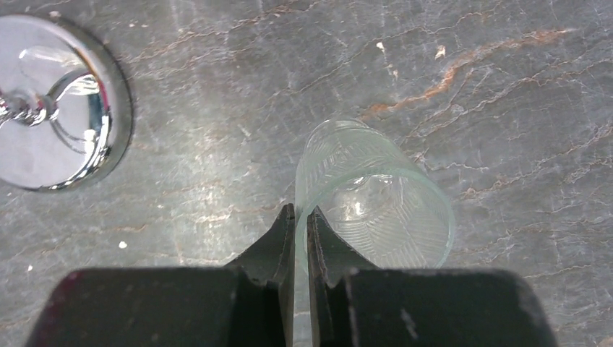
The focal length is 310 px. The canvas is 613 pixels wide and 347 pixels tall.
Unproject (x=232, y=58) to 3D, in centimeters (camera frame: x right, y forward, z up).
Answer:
(-5.9, 25.4, 9.5)

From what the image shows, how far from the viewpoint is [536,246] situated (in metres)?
0.271

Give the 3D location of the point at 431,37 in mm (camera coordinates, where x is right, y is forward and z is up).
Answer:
(100, 244, 108)

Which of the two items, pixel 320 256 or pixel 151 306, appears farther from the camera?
pixel 320 256

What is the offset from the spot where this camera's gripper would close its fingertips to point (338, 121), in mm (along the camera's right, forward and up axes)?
(29, 110, 62)

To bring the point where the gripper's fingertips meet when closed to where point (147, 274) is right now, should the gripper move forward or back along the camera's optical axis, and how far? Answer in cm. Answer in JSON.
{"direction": "back", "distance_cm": 11.5}

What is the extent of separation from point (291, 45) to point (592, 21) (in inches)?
9.08

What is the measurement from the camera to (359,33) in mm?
246

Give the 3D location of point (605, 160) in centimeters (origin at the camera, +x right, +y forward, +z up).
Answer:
(24.8, 25.5, 1.1)

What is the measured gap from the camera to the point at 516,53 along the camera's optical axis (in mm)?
244

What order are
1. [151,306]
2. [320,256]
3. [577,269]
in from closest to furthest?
1. [151,306]
2. [320,256]
3. [577,269]

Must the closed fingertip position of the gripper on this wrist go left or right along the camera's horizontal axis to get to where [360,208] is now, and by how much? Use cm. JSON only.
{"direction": "right", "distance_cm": 3.5}

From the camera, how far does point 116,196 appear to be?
0.922 ft

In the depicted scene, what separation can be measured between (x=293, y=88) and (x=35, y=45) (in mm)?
203

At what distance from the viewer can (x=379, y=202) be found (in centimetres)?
18.7

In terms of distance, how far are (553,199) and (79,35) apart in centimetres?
41.3

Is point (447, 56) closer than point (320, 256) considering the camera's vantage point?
No

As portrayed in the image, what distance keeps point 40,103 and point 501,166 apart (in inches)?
15.06

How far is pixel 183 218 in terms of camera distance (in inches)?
11.09

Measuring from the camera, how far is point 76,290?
0.033m

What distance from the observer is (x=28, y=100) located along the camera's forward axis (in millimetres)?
250

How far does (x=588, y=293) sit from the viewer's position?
0.909 ft

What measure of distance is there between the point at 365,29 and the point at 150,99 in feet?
0.612

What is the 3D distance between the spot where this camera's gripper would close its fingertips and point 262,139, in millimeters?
130

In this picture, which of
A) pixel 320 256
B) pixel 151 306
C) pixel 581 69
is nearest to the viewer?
pixel 151 306

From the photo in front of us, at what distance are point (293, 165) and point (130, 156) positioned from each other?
0.144 m

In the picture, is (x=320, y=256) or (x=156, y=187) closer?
(x=320, y=256)
